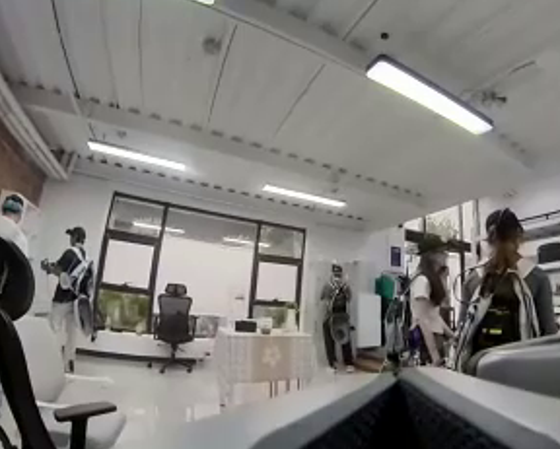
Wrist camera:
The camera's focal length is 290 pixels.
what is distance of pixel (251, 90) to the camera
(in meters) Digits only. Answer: 2.458
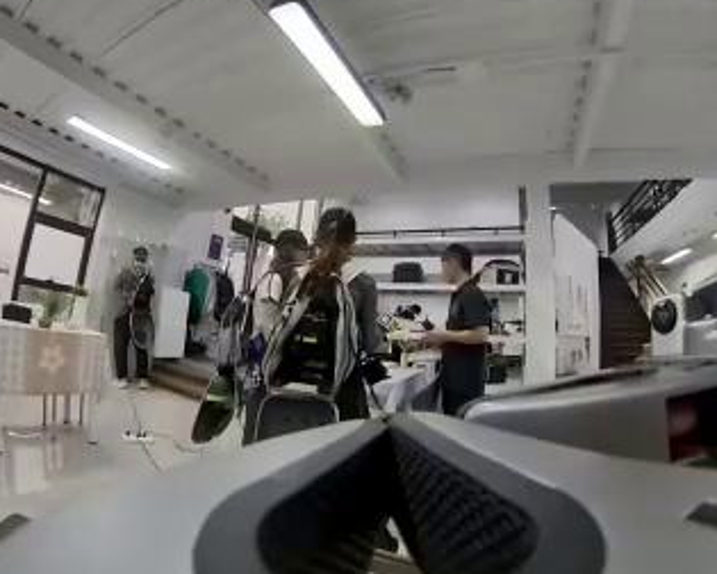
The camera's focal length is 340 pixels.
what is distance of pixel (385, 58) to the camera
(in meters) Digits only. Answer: 1.960
